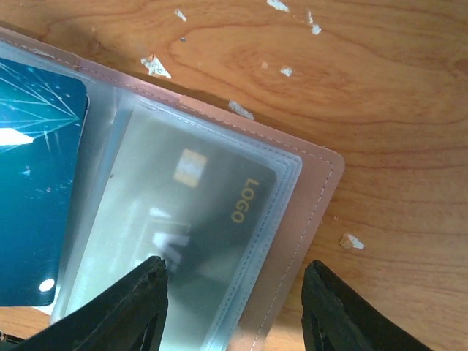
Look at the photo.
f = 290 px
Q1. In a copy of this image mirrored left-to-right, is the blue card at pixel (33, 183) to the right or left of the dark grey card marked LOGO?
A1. Right.

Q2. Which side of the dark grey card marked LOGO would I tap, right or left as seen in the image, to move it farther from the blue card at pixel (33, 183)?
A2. Left.

